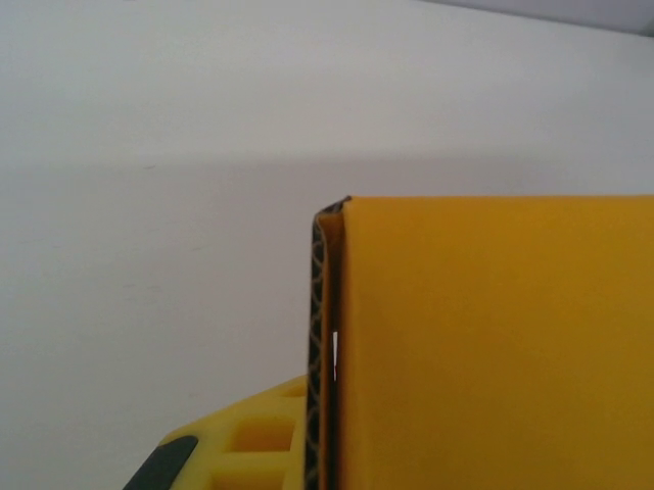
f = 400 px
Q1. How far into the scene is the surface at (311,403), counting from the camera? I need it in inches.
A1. That's 2.7 inches.

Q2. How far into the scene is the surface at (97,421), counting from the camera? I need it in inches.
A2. That's 5.8 inches.

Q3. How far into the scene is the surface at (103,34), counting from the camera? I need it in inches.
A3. That's 9.4 inches.

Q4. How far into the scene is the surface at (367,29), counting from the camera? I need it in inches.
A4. That's 13.2 inches.

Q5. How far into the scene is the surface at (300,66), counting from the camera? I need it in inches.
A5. That's 11.2 inches.

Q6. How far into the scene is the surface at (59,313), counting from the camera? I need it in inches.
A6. That's 6.4 inches.

